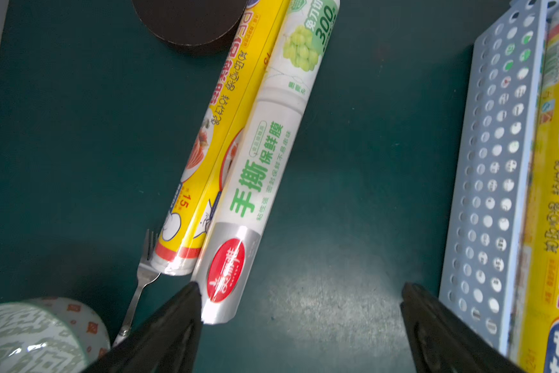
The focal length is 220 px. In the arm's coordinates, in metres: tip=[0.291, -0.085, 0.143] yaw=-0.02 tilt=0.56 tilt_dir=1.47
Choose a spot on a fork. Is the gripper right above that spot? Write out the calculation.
Fork: pixel (148, 274)
Where the gripper would land: (299, 236)
Offset right in the picture ≈ -0.152 m
Offset up in the picture ≈ -0.032 m
Picture right, in the arm's axes = (cos(yaw), sin(yaw)) = (cos(-0.02), sin(-0.02)) = (1.000, -0.020)
Picture up, in the arm's axes = (-sin(yaw), cos(yaw)) = (0.020, 1.000)
Move = offset right * picture right + offset up * picture up = -0.152 * (1.000, -0.020) + (-0.032) * (0.020, 1.000) = (-0.153, -0.029) m
New position = tip + move = (0.291, -0.085) + (-0.153, -0.029) = (0.138, -0.114) m
Length of the move = sqrt((-0.153)^2 + (-0.029)^2) = 0.156 m
Lined up (within 0.02 m)? 0.156 >= 0.02, so no
